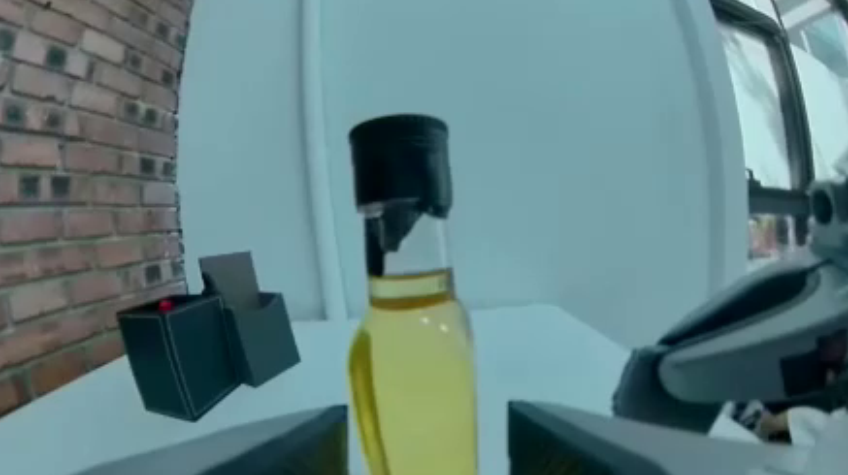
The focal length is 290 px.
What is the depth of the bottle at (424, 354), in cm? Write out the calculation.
Physical size: about 3.7 cm
Endpoints: (349, 359), (471, 351)
Size in the image = sqrt((471 - 349)^2 + (359 - 351)^2) = 122 px
Distance = focal length * physical size / size in the image = 290 * 3.7 / 122 = 8.8 cm
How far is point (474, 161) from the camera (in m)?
0.535
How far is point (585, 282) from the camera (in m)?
0.543
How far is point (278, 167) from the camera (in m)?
0.553
